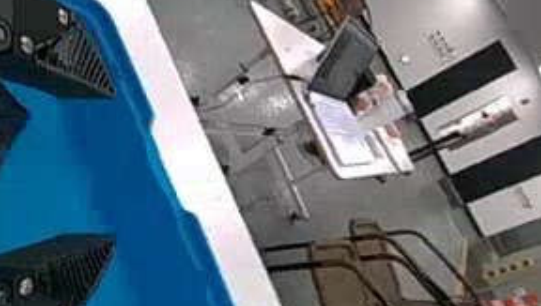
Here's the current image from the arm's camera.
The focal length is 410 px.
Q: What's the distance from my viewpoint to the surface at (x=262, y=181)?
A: Around 225.8 cm
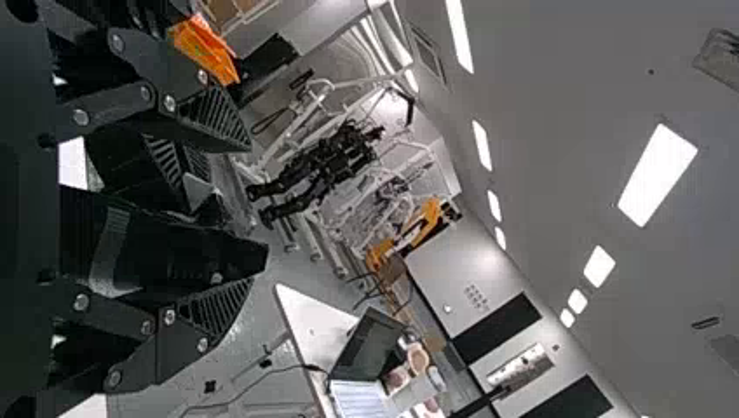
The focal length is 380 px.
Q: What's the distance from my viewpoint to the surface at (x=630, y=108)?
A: Around 265.6 cm
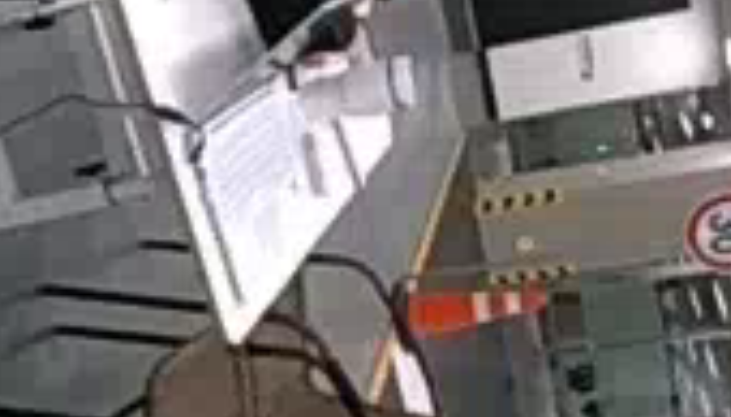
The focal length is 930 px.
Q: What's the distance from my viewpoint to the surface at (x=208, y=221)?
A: Around 116.1 cm
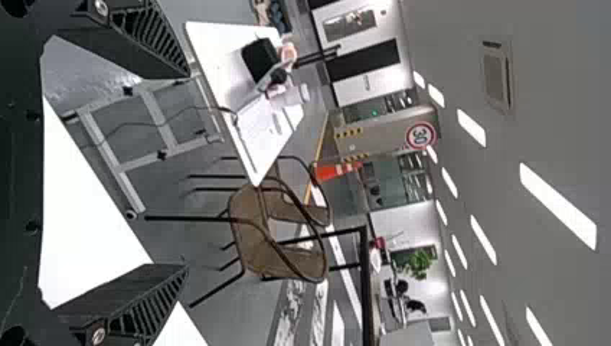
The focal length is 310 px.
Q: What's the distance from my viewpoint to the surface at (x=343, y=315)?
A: Around 491.7 cm
